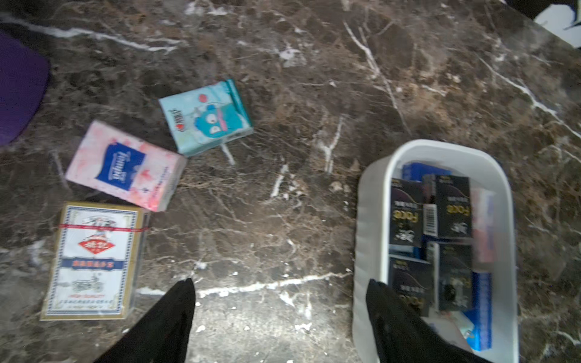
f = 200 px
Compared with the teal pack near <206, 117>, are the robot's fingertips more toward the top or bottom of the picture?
The robot's fingertips are nearer the bottom of the picture than the teal pack near <206, 117>.
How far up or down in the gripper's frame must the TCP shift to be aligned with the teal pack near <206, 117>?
It's 1.9 in up.
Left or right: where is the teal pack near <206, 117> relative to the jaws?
Left for the teal pack near <206, 117>.
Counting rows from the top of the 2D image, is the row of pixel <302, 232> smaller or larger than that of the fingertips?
The row number is smaller for pixel <302, 232>.
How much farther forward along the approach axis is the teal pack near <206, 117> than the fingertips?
About 5.2 in.
